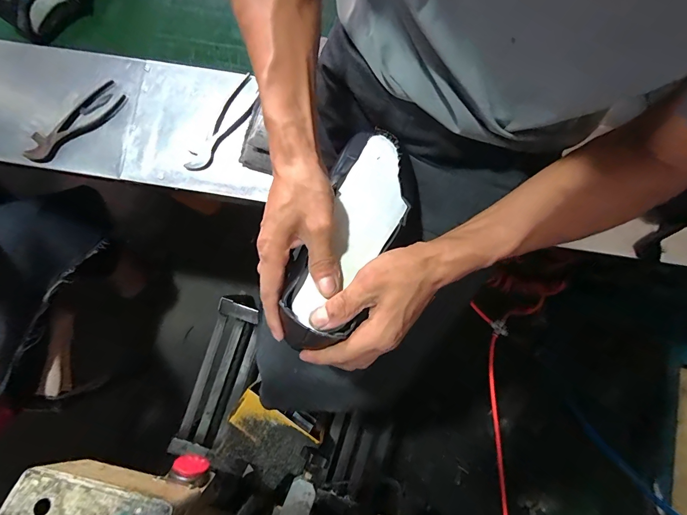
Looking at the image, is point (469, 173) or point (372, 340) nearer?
point (372, 340)

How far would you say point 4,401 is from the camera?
0.750 meters

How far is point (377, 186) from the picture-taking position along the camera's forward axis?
412mm

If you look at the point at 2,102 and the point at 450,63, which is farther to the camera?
the point at 2,102

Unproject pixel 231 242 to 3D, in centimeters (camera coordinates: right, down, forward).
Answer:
(-46.0, -6.2, 144.4)

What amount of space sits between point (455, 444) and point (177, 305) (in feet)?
3.745

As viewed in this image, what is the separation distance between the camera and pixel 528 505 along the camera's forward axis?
120.0 cm

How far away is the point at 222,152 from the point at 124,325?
90.2 cm

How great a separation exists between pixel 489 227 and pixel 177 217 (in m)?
1.287

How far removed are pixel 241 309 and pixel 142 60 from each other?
0.641m

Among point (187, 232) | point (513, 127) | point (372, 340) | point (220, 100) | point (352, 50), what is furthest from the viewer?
point (187, 232)

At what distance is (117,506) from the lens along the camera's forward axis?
0.501 m

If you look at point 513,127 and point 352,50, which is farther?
point 352,50

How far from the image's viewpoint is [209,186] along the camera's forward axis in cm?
60.5

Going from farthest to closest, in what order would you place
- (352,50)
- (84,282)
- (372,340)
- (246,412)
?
1. (84,282)
2. (246,412)
3. (352,50)
4. (372,340)

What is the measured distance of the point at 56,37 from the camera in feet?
2.186

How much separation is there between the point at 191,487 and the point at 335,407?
0.301 meters

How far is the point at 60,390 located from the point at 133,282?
0.442m

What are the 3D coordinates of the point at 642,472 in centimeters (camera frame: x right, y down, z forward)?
(59.3, 42.6, 69.7)

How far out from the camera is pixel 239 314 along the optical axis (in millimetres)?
1023

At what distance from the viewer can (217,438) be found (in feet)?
3.315

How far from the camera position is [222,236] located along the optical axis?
1.433 metres

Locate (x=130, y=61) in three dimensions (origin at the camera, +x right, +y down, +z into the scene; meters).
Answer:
(-0.382, -0.352, 0.632)
